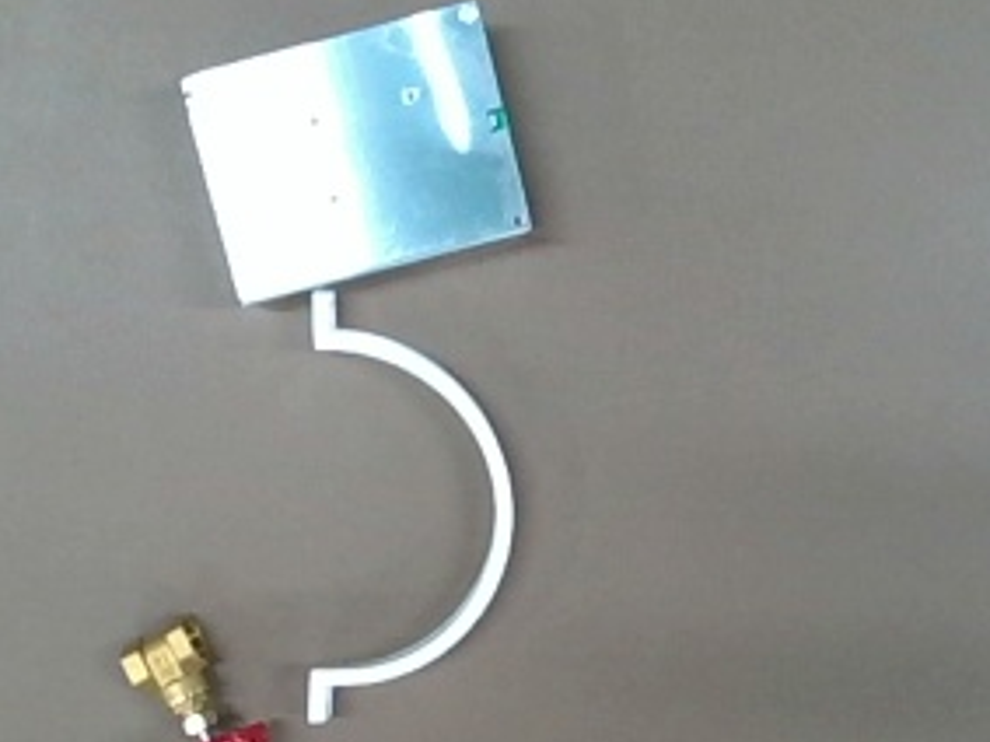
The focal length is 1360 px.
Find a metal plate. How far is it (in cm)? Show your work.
Pixel: (358, 155)
Edge pixels: (212, 191), (507, 115)
Apparent size = √((507 - 212)² + (191 - 115)²) = 305 px
Physical size ≈ 12.9 cm
Distance from the camera = focal length · physical size / apparent size = 1360 · 12.9 / 305 = 57.5 cm
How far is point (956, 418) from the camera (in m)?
0.627
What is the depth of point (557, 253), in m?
0.618
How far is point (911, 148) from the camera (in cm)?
60.9
